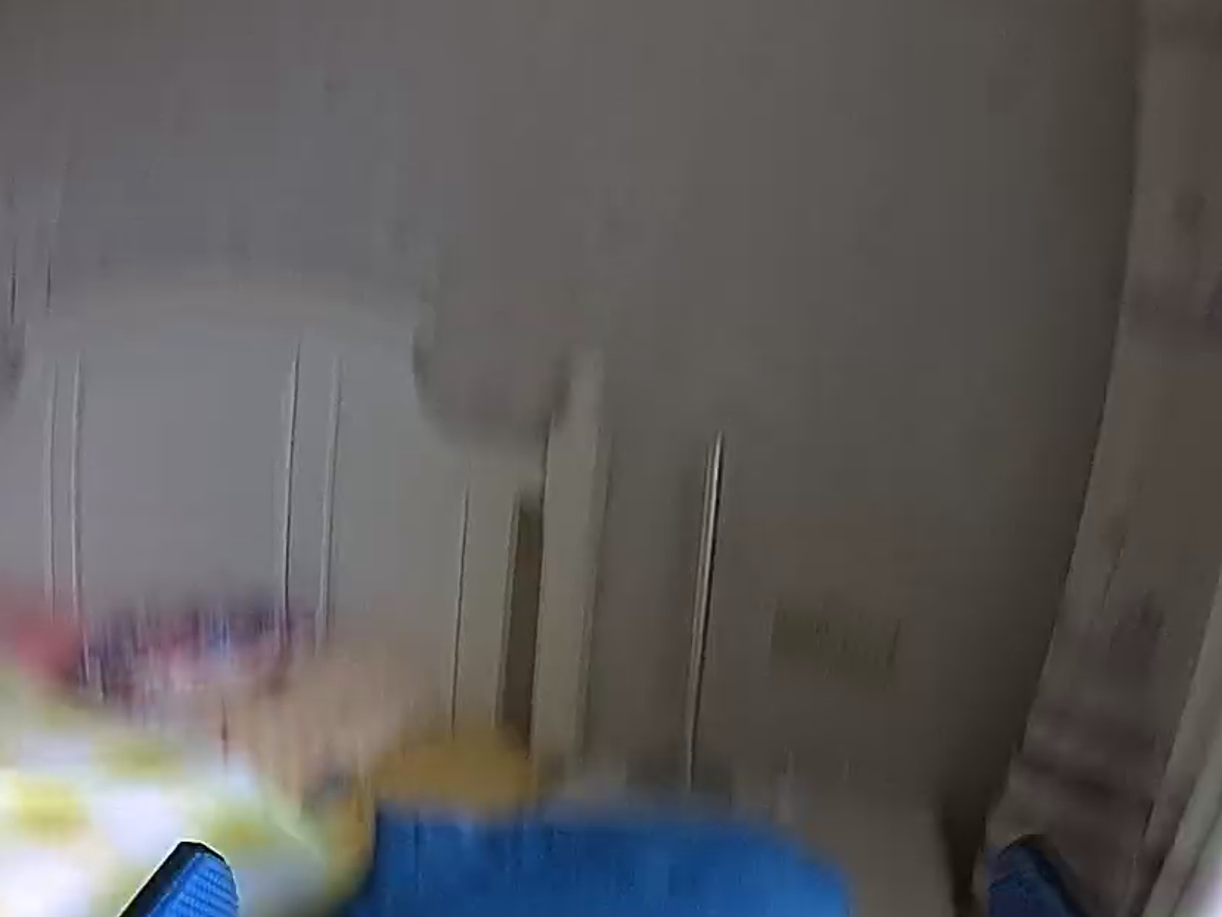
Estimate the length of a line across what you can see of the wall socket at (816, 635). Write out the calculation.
Physical span ≈ 18.1 cm
Edge pixels: (772, 625), (896, 654)
Apparent span = √((896 − 772)² + (654 − 625)²) = 127 px
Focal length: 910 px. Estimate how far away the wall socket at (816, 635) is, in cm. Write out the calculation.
Depth = focal length × physical span / apparent span = 910 × 18.1 / 127 = 129.7 cm
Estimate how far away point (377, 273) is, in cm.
134.5
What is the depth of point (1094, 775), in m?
0.880
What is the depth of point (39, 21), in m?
1.476
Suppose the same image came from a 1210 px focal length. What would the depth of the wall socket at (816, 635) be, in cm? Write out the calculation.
Depth = focal length × physical span / apparent span = 1210 × 18.1 / 127 = 172.4 cm
